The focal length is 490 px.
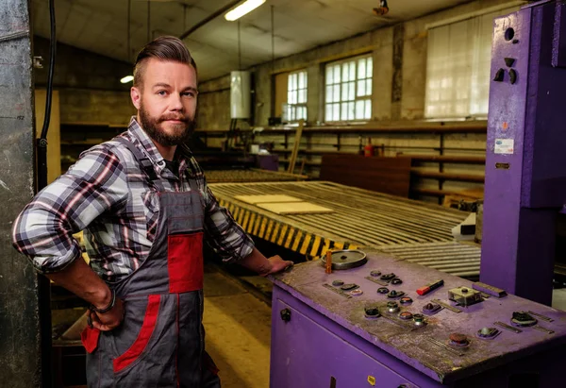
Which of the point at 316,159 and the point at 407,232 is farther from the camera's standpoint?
the point at 316,159

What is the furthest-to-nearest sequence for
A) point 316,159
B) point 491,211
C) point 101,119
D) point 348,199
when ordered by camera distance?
point 101,119
point 316,159
point 348,199
point 491,211

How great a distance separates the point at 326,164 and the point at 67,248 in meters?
8.33

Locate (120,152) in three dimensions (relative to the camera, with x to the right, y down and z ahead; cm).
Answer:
(-50, -13, 152)

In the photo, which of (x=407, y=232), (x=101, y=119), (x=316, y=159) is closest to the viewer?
(x=407, y=232)

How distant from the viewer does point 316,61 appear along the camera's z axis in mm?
10203

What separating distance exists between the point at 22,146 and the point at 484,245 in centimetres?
180

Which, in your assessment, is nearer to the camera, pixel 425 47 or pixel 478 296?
pixel 478 296

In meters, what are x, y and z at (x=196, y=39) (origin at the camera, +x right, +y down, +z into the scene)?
(-1.94, -3.47, 11.09)

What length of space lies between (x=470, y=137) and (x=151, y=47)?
245 inches

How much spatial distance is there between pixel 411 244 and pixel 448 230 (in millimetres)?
655

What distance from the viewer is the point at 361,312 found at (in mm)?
1538

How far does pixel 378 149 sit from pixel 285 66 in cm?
378

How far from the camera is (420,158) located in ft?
25.4

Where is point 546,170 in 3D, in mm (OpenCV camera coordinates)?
(962, -86, 1803)

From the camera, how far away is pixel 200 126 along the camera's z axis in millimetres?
16328

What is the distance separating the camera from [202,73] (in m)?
14.1

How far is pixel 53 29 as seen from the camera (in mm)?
1788

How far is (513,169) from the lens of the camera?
1.83m

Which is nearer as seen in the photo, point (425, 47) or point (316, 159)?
point (425, 47)

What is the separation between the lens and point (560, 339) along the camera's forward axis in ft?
4.44

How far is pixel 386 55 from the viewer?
838cm

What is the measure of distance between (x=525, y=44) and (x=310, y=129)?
8562mm
